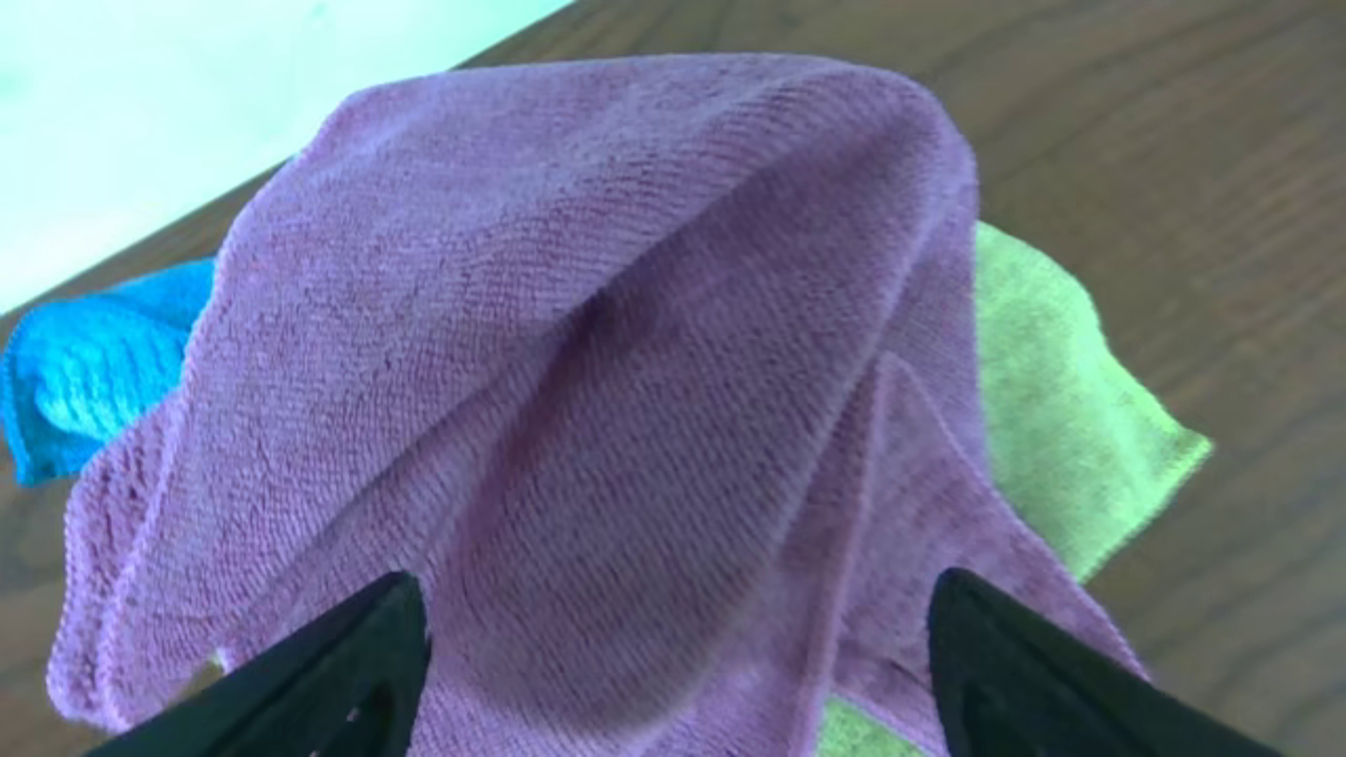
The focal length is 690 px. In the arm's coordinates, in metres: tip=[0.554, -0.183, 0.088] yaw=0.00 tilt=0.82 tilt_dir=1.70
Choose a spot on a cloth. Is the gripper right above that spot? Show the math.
Cloth: pixel (577, 387)
Going straight down, the gripper lands at: (684, 629)
Gap right in the image ≈ -0.019 m
Gap up in the image ≈ 0.041 m
Image right, in the arm's axes = (cos(yaw), sin(yaw)) = (cos(0.00), sin(0.00)) = (1.000, 0.000)
Image up, in the arm's axes = (-sin(yaw), cos(yaw)) = (0.000, 1.000)
Move = gap right × image right + gap up × image up = -0.019 × (1.000, 0.000) + 0.041 × (0.000, 1.000) = (-0.019, 0.041) m
Goal = tip + move = (0.554, -0.183) + (-0.019, 0.041) = (0.535, -0.142) m
Length of the move = √((-0.019)² + 0.041²) = 0.045 m
Lined up (within 0.02 m)? 0.045 ≥ 0.02, so no
